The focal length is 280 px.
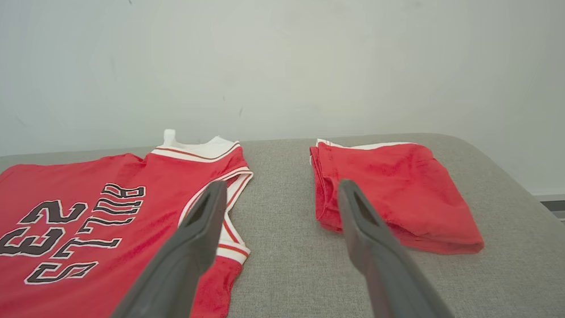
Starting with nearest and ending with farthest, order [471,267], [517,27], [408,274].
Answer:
1. [408,274]
2. [471,267]
3. [517,27]

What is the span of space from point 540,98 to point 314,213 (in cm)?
64.0

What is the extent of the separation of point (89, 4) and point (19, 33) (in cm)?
18.2

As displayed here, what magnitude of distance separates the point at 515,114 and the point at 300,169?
566 millimetres

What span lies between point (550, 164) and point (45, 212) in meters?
1.032

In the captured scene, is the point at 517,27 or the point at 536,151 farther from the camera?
the point at 536,151

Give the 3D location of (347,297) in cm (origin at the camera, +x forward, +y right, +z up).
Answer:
(23.1, 5.4, -11.6)

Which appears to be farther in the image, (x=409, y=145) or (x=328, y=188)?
(x=409, y=145)

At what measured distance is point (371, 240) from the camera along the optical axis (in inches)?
3.10

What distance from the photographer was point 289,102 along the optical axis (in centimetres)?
62.1

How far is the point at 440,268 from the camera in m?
0.248

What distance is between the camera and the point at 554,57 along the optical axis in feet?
1.786

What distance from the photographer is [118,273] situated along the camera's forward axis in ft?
0.842

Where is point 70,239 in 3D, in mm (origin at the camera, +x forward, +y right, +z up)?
(296, -225, -86)

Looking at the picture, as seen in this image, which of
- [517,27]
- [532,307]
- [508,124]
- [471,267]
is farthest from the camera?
[508,124]

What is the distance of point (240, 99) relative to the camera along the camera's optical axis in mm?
623

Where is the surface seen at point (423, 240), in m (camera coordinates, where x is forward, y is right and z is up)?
(0.255, 0.131, -0.076)

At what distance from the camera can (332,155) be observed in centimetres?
33.0

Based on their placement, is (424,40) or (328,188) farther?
(424,40)

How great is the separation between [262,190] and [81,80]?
1.772 ft

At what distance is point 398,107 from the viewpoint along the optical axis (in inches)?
24.22

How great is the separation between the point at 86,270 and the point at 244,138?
1.462 feet

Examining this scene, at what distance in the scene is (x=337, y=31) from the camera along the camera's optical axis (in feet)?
1.782
